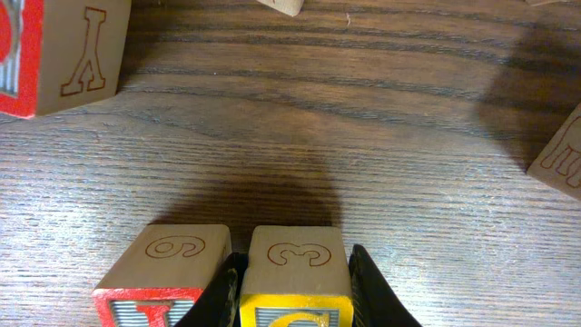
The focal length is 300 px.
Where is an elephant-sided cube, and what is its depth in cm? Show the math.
Location: (297, 282)
Edge pixels: (244, 276), (349, 276)
Size in the image = 349 - 244 = 105 px
Real size ≈ 2.8 cm
Depth = focal length × real size / size in the image = 300 × 2.8 / 105 = 8.0 cm
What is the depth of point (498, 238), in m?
0.106
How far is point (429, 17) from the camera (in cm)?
8.1
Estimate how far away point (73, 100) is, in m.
0.069
